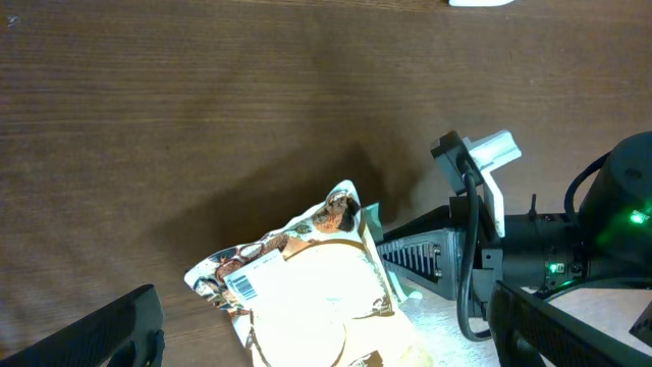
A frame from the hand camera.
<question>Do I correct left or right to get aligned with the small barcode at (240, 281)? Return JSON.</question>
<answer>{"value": "left"}</answer>
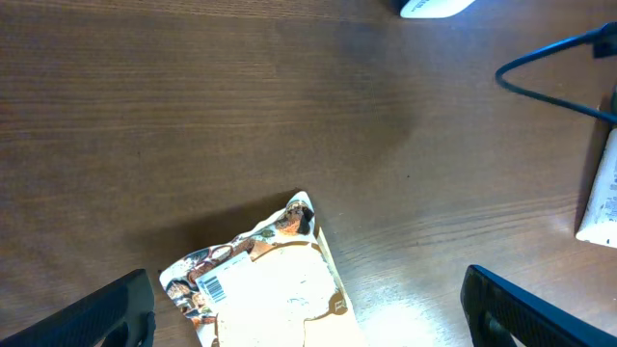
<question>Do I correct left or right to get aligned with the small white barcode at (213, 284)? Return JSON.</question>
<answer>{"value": "left"}</answer>
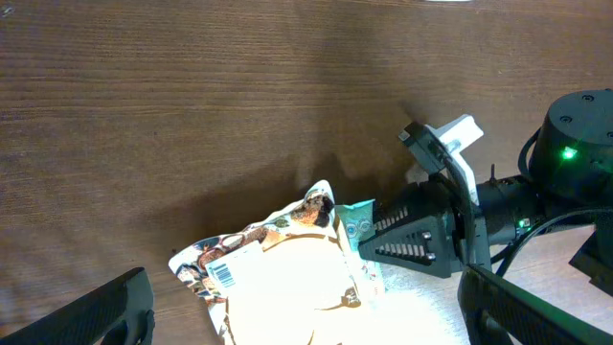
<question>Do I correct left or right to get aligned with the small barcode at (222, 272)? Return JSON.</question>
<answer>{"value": "left"}</answer>
